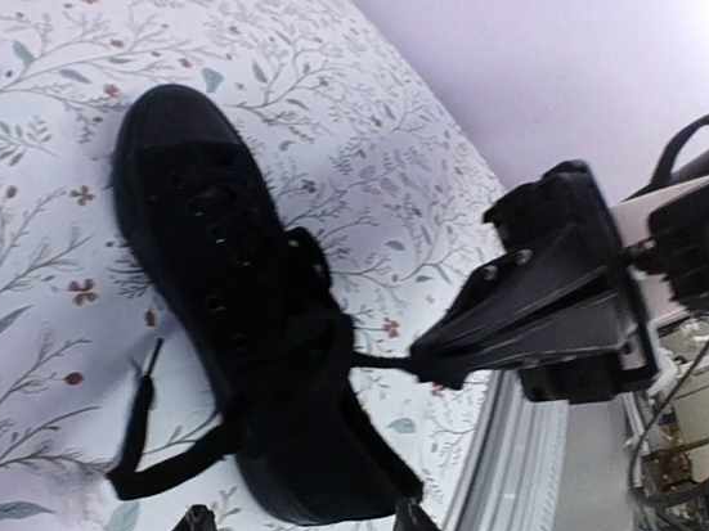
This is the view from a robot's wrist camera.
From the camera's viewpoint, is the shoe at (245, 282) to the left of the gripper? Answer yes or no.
yes
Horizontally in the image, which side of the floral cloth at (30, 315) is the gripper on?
right
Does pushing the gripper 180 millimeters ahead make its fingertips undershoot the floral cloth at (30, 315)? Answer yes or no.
no
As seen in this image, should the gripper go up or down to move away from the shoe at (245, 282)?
down
